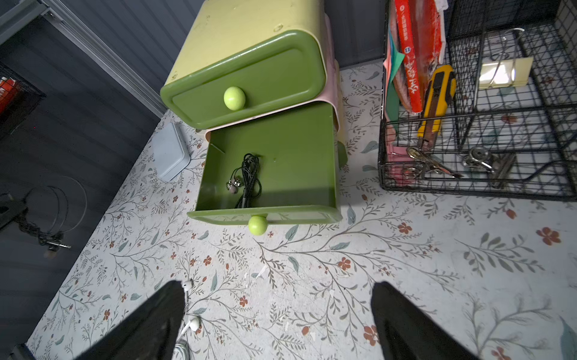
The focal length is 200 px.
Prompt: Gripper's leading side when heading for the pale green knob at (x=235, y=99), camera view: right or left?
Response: Left

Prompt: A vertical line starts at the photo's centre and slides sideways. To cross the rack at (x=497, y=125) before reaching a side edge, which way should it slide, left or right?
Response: Right

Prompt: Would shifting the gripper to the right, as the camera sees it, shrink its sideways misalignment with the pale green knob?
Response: No

